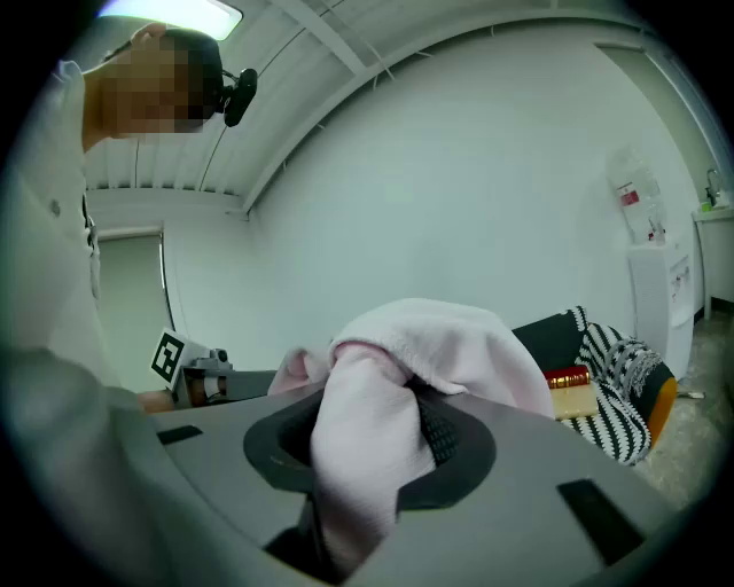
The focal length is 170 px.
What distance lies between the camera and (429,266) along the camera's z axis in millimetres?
1039

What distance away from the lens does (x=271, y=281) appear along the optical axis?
1.886m

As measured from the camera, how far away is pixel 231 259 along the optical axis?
1.533 meters

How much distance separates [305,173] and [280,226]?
0.607 meters

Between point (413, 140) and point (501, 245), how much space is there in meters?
0.913

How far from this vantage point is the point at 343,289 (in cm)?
138.0

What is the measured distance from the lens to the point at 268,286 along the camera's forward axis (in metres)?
1.813

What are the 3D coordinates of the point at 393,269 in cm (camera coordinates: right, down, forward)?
(17.3, -14.9, 115.7)

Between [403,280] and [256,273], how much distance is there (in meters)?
1.598

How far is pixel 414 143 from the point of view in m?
0.952

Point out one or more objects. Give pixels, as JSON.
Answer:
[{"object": "sofa seat", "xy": [625, 396]}, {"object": "cloth", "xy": [367, 459]}]

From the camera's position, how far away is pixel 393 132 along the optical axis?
39.38 inches

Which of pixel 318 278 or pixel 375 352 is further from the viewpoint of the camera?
pixel 318 278

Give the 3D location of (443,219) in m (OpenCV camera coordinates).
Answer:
(0.454, -0.441, 0.959)

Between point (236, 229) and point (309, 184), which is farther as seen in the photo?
point (236, 229)

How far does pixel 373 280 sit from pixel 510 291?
884mm

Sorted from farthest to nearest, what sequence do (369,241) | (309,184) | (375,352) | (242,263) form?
(242,263)
(309,184)
(369,241)
(375,352)

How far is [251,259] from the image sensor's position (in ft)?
5.652
